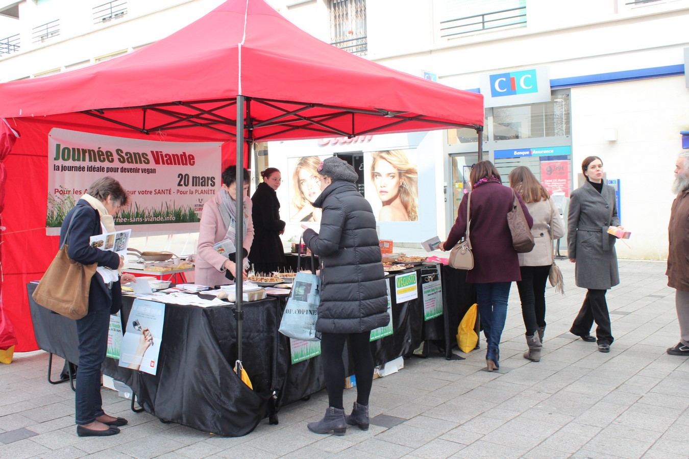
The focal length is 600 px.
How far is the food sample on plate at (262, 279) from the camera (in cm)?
478.9
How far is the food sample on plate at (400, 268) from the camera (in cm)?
530.5
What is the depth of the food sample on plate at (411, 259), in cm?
591.0
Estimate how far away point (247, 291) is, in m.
3.963
